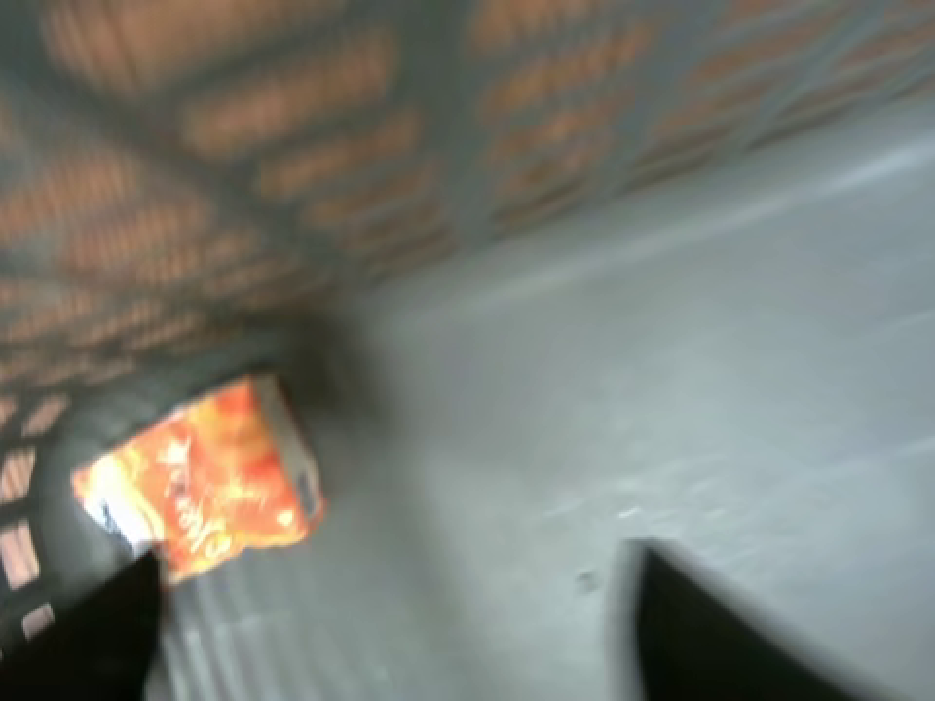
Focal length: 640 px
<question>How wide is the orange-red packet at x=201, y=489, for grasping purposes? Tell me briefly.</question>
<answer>0.066 meters or so.</answer>
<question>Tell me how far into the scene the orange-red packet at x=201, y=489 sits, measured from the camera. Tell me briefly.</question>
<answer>0.196 meters, roughly.</answer>
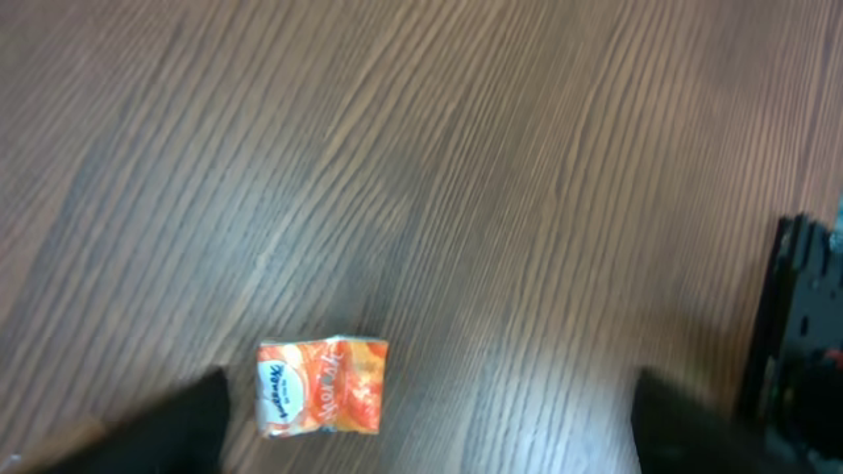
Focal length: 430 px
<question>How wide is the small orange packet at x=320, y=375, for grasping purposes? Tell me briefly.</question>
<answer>0.048 meters or so.</answer>
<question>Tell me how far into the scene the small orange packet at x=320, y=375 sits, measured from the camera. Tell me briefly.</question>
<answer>0.239 meters, roughly.</answer>
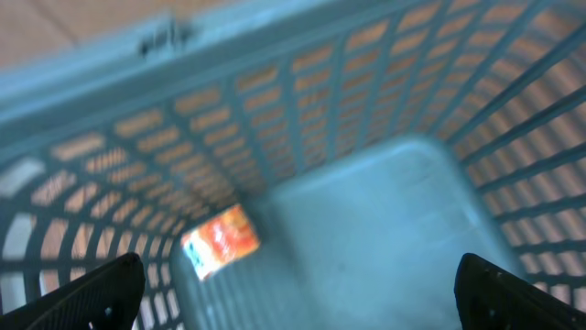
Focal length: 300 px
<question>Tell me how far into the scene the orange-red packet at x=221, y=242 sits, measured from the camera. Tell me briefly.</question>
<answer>0.323 meters, roughly.</answer>
